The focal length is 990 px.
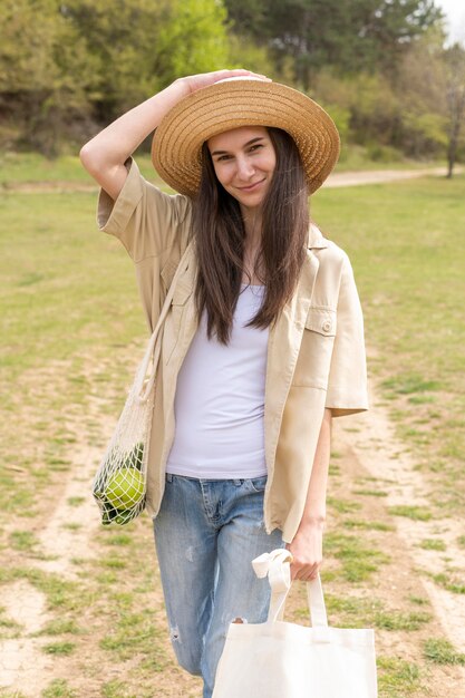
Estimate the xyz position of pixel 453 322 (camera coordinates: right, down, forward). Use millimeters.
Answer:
(2688, -319, 12000)

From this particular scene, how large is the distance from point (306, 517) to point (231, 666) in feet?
1.83

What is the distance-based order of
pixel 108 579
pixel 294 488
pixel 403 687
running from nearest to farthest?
pixel 294 488, pixel 403 687, pixel 108 579

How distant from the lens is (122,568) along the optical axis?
5086 millimetres

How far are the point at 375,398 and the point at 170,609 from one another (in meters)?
6.11

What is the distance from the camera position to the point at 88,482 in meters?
6.48

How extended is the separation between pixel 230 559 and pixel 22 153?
1370 inches

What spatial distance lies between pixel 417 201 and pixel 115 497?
26987mm

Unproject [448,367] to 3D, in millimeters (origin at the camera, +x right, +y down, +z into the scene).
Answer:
(2112, 180, 9625)

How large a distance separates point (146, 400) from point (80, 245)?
16981 millimetres

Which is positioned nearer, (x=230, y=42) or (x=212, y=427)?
(x=212, y=427)

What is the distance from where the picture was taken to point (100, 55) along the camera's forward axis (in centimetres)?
3978

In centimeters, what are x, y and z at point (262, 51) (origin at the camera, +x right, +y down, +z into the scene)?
(153, -1514, 5022)

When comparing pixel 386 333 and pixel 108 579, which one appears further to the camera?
pixel 386 333

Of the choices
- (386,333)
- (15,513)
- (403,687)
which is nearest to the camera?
(403,687)

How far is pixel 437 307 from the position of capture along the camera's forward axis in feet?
43.1

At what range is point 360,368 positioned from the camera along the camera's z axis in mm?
2625

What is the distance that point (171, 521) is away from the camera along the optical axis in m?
2.71

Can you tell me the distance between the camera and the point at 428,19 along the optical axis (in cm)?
6153

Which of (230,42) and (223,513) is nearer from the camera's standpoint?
(223,513)

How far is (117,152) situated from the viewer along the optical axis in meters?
2.64

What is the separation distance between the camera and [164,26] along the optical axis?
42125 millimetres

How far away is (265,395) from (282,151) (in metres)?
0.67
